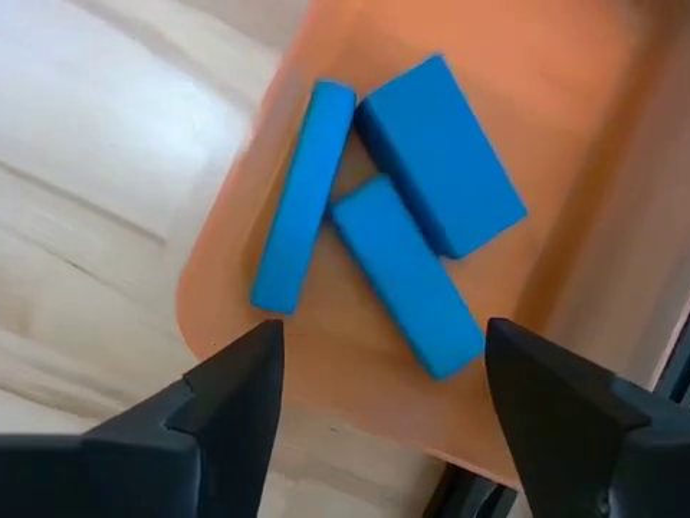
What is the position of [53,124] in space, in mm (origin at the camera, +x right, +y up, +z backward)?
(-100, 46, -157)

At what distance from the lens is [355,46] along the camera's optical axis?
173mm

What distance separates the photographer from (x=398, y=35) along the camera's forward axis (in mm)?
176

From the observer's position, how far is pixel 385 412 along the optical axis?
0.182m

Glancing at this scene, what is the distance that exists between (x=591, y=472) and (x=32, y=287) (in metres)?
0.172

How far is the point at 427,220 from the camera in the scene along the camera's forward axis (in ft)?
0.517

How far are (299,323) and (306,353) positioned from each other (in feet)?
0.039

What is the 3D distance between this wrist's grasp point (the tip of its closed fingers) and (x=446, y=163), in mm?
69

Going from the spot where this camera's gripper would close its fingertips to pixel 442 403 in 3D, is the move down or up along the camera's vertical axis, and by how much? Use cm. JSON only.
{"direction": "down", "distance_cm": 3.8}

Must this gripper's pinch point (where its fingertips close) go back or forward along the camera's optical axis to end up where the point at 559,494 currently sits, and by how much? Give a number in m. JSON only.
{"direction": "back", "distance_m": 0.034}

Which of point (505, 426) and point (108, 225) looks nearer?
point (505, 426)

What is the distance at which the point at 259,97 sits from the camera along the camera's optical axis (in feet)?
0.553

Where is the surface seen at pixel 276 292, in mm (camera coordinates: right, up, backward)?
(-23, -11, -154)

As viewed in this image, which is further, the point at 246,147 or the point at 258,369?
the point at 246,147

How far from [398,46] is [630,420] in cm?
15.4

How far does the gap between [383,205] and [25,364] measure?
13.7cm

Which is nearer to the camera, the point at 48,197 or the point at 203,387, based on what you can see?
the point at 203,387

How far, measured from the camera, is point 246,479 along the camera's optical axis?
0.078 metres

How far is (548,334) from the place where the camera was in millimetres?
181

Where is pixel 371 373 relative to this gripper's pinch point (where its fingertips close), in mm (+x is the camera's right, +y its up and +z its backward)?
(1, -25, -72)

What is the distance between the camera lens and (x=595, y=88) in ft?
0.625

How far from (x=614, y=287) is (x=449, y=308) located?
0.056 metres

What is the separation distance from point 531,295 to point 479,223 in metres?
0.054

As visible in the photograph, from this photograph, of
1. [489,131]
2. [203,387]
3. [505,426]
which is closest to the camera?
[203,387]

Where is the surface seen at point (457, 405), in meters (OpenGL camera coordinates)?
(0.045, -0.058, -0.187)

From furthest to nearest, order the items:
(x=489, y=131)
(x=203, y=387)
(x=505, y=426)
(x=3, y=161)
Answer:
(x=489, y=131) > (x=3, y=161) > (x=505, y=426) > (x=203, y=387)

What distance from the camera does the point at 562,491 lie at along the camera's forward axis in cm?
7.5
